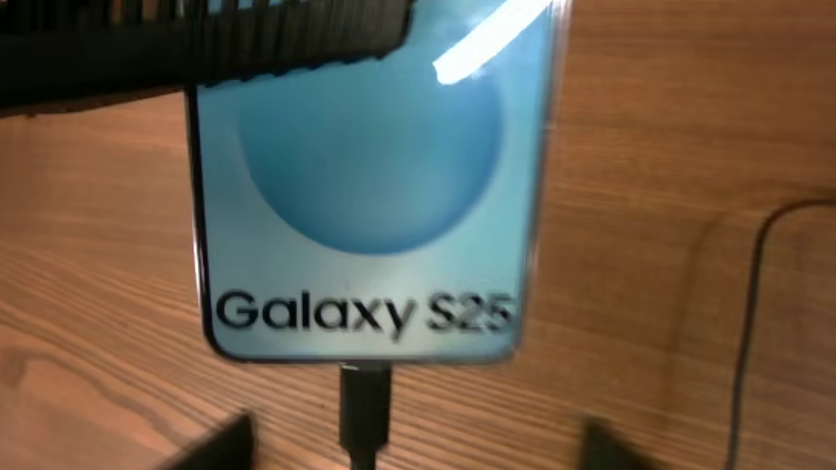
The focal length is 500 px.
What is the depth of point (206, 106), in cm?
9.1
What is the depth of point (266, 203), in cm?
9.7
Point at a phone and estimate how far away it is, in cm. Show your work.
Location: (366, 158)
Opposite edges: (194, 172), (540, 172)
Apparent size = 540 - 194 = 346 px
True size: about 6.7 cm
Depth = focal length * true size / apparent size = 500 * 6.7 / 346 = 9.7 cm
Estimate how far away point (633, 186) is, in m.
0.318
